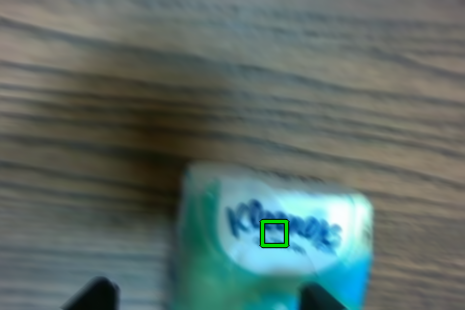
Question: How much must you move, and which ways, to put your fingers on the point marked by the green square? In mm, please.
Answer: right: 15 millimeters / up: 11 millimeters / forward: 13 millimeters

